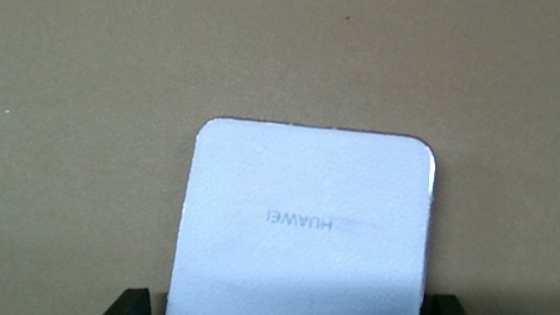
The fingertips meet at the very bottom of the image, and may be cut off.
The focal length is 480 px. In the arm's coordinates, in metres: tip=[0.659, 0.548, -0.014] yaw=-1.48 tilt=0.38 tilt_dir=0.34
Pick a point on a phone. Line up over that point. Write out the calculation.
Phone: at (301, 252)
Where the gripper would land: (296, 304)
Gap right in the image ~ 0.006 m
Gap up in the image ~ 0.018 m
Image right, in the arm's axes = (cos(yaw), sin(yaw)) = (cos(-1.48), sin(-1.48)) = (0.091, -0.996)
Image up, in the arm's axes = (-sin(yaw), cos(yaw)) = (0.996, 0.091)
Move = gap right * image right + gap up * image up = 0.006 * (0.091, -0.996) + 0.018 * (0.996, 0.091) = (0.018, -0.004) m
New position = tip + move = (0.659, 0.548) + (0.018, -0.004) = (0.677, 0.544) m
Length of the move = sqrt(0.018**2 + (-0.004)**2) = 0.018 m
Lined up already (within 0.02 m)? 0.018 < 0.02, so yes
